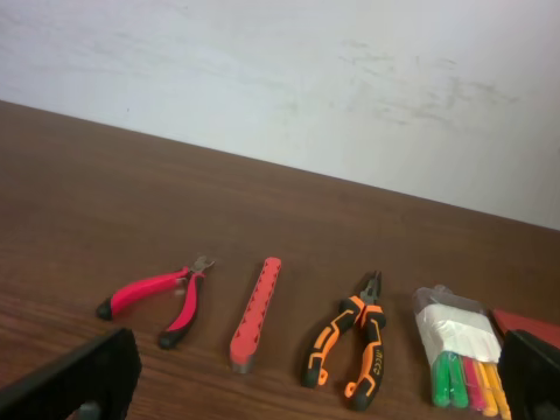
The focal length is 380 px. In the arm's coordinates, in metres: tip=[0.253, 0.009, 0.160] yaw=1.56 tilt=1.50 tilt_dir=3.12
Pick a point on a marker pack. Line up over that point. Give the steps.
Marker pack: pixel (457, 333)
Going straight down, the gripper lands: below the picture
Error right in the picture ≈ 0.148 m
Error up in the picture ≈ 0.160 m
Picture right, in the arm's axes = (cos(yaw), sin(yaw)) = (cos(1.56), sin(1.56)) = (0.011, 1.000)
Picture up, in the arm's axes = (-sin(yaw), cos(yaw)) = (-1.000, 0.011)
Move = error right × picture right + error up × picture up = 0.148 × (0.011, 1.000) + 0.160 × (-1.000, 0.011) = (-0.158, 0.150) m
New position = tip + move = (0.253, 0.009) + (-0.158, 0.150) = (0.095, 0.159) m
Length of the move = √((-0.158)² + 0.150²) = 0.218 m
Lined up already (within 0.02 m)? 0.218 ≥ 0.02, so no
